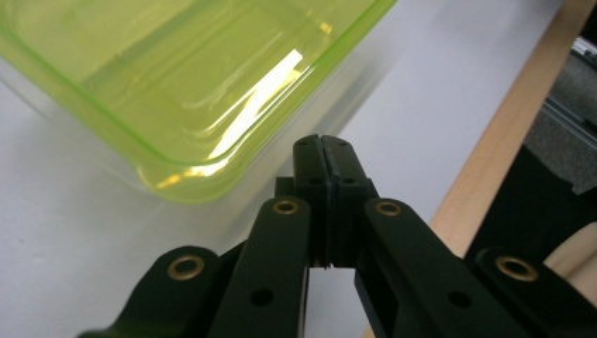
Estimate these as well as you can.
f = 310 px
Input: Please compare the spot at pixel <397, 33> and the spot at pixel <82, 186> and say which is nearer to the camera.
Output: spot at pixel <82, 186>
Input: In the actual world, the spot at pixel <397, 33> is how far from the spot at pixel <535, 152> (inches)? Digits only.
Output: 38.7
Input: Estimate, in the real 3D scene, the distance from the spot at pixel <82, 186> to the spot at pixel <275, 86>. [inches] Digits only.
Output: 4.2
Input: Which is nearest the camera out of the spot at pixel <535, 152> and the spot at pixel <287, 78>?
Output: spot at pixel <287, 78>
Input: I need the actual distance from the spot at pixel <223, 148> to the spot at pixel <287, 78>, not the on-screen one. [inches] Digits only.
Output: 2.3
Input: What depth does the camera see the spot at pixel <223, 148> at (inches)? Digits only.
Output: 6.1
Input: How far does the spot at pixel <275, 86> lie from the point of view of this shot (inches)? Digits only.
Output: 6.8
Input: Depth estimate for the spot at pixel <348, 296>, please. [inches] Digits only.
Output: 5.4
